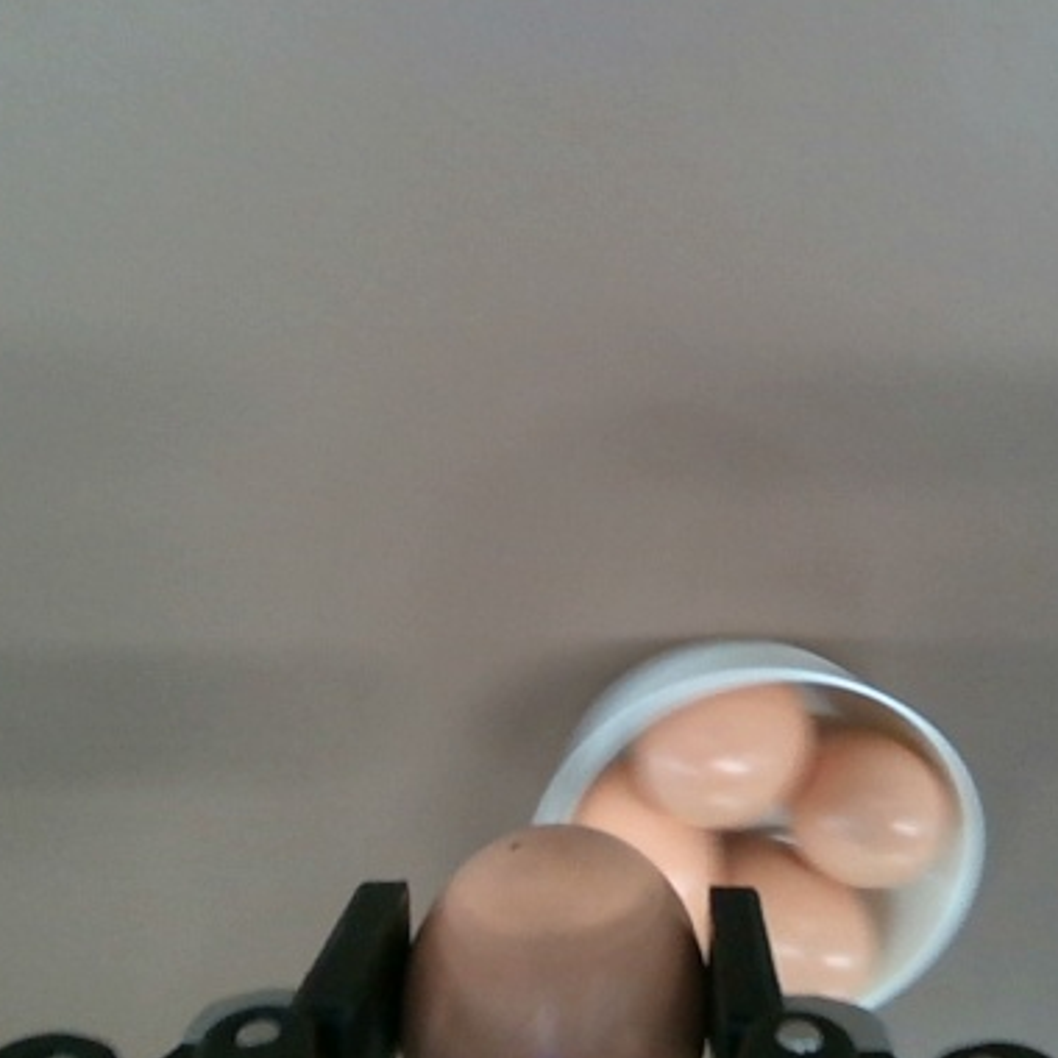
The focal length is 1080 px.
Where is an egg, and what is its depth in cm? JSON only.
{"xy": [722, 758], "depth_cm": 26.3}
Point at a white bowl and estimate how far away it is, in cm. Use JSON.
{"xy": [920, 911], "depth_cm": 29.7}
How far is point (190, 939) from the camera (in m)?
0.325
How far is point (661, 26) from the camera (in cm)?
25.2
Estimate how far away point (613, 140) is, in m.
0.260
